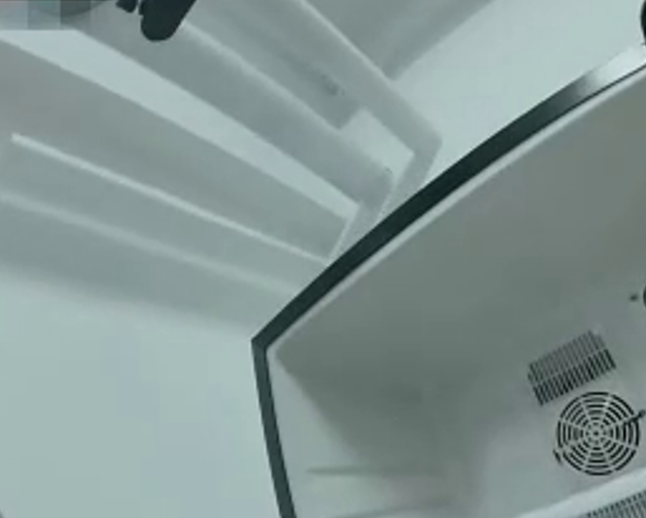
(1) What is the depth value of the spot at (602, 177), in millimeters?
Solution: Around 216 mm
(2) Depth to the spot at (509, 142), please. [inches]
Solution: Around 8.5 in
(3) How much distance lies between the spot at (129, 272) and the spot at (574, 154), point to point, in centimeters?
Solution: Around 86.3 cm
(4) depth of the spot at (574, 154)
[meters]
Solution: Around 0.204 m
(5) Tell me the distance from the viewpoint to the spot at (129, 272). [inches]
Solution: Around 33.5 in
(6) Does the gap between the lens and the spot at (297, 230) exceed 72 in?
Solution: No
